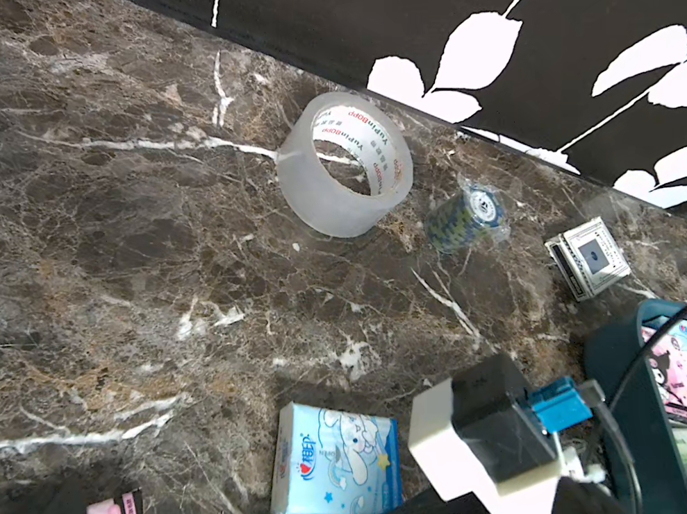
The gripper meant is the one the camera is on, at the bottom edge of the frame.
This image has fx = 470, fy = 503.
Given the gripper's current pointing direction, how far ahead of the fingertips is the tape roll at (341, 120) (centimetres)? 32.0 centimetres.
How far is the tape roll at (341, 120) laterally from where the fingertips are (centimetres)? Roughly 1.1 centimetres right.
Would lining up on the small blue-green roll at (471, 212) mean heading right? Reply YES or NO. YES
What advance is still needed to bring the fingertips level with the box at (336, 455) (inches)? Around 4.8 inches forward.
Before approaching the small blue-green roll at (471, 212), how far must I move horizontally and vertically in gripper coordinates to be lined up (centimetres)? Shift 11.5 centimetres right and 6.3 centimetres down.
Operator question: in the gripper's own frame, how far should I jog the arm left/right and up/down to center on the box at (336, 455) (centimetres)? The gripper should go 0.5 centimetres right and 13.5 centimetres down.
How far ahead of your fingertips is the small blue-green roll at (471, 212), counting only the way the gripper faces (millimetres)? 281 millimetres.
